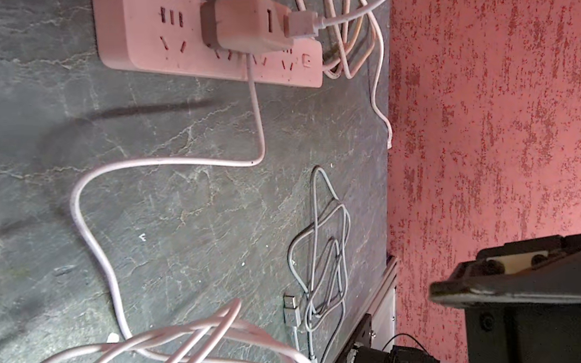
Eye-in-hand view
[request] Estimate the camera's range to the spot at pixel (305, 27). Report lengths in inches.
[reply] roughly 9.5 in
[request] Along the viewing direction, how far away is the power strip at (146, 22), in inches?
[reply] roughly 8.6 in
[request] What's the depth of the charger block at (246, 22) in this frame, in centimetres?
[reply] roughly 23.2 cm
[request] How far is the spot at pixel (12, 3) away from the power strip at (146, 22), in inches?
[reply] roughly 2.1 in
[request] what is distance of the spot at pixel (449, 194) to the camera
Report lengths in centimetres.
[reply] roughly 77.0 cm
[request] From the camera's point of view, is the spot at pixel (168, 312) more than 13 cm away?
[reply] yes
